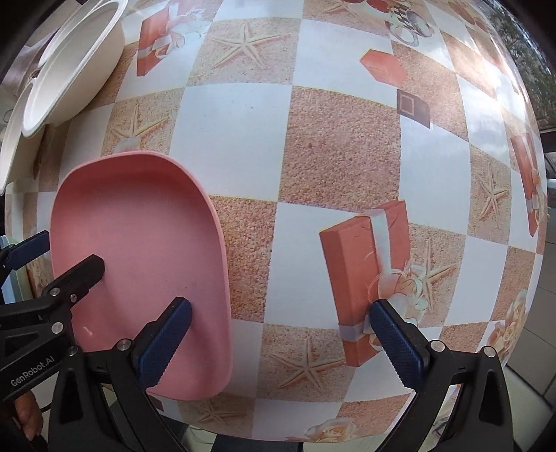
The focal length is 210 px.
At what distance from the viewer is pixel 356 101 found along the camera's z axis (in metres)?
0.12

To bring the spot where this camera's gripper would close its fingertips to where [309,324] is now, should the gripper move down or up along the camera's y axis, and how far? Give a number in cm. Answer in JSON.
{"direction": "down", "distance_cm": 2.4}

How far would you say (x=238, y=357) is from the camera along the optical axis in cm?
14.3

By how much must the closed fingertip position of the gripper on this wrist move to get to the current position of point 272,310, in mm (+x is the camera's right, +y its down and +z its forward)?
(-6, 13, 9)

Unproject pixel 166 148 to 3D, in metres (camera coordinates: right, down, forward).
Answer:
(-0.080, -0.061, 0.126)

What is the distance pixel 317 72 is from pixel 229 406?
290mm

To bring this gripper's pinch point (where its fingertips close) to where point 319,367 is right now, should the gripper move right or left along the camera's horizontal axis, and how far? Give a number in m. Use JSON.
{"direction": "right", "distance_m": 0.030}

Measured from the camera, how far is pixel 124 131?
12.4cm

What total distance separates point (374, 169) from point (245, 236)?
0.310 ft

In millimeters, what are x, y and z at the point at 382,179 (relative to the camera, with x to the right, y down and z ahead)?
(67, -37, 126)

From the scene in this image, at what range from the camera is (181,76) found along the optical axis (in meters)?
0.12

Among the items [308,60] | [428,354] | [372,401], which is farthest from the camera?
[372,401]

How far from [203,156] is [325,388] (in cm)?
20.3

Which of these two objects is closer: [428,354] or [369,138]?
[428,354]

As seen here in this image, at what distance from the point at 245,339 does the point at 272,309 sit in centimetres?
3.3

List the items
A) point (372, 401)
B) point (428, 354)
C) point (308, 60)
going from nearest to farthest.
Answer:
point (428, 354)
point (308, 60)
point (372, 401)

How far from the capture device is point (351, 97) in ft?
0.39

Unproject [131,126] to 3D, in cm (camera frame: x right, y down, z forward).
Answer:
(-11.9, -8.8, 12.4)

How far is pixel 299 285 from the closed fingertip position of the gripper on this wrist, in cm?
1.4

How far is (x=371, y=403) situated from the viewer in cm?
14.7

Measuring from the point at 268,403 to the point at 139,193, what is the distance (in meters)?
0.20

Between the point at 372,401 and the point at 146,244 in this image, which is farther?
the point at 372,401

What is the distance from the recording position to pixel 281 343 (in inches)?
5.55

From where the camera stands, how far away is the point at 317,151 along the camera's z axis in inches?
4.92

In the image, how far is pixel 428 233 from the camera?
0.423 feet

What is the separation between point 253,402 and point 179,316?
0.411ft

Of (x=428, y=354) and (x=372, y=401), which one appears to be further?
(x=372, y=401)
